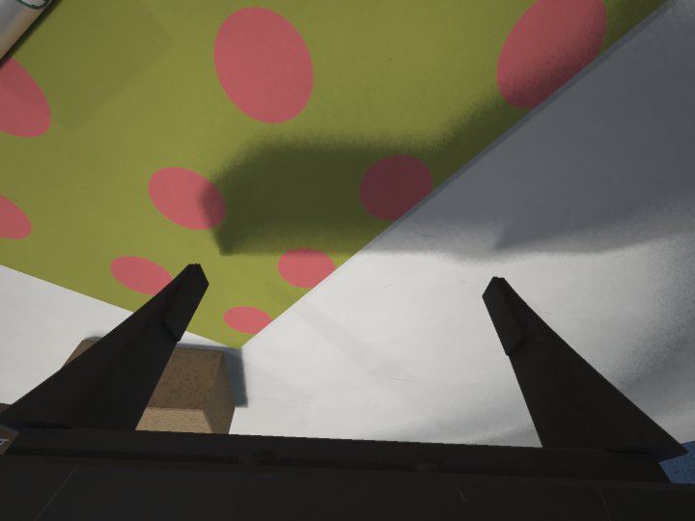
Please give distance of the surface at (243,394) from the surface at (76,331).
11.7 cm

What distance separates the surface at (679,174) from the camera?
9.9 cm

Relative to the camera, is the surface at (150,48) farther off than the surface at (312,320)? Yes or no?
no

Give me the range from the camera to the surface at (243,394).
22.4 cm

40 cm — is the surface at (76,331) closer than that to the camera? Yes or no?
yes

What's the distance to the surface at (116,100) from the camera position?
7.9 cm

